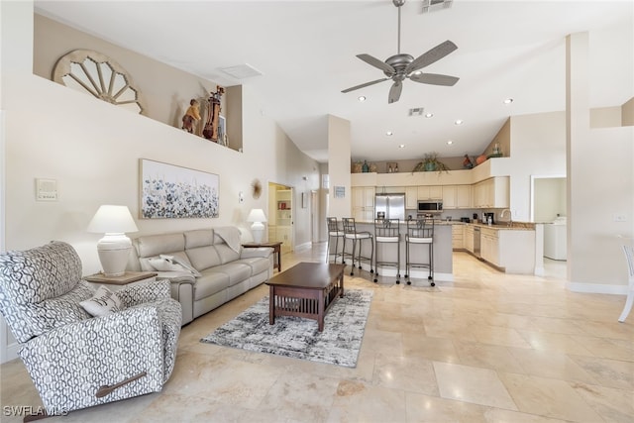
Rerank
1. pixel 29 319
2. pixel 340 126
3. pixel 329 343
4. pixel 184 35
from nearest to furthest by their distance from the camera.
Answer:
pixel 29 319 < pixel 329 343 < pixel 184 35 < pixel 340 126

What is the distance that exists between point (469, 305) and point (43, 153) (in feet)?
16.5

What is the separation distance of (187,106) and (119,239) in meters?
2.78

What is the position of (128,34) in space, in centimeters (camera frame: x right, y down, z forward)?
(-236, -222, 340)

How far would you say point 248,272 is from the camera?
406cm

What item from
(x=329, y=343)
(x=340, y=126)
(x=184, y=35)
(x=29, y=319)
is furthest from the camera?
(x=340, y=126)

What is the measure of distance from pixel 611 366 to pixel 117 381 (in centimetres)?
369

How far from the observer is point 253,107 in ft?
19.4

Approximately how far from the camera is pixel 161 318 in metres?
2.00

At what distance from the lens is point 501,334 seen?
277cm

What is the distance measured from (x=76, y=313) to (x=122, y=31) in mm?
3373

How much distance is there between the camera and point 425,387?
193 centimetres

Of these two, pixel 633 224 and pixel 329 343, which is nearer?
pixel 329 343

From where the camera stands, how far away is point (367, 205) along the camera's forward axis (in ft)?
28.6

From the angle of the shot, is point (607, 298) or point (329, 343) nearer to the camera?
point (329, 343)

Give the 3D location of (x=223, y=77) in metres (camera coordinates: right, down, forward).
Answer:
(-1.70, -2.43, 4.93)

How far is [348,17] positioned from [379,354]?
145 inches

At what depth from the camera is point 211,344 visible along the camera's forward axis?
256cm

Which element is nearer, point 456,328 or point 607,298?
point 456,328

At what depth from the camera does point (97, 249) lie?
278cm

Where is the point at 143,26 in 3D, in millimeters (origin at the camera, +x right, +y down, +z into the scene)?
(-2103, -2241, 3287)

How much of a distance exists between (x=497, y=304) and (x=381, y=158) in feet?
20.7

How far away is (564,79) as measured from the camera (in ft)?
16.6
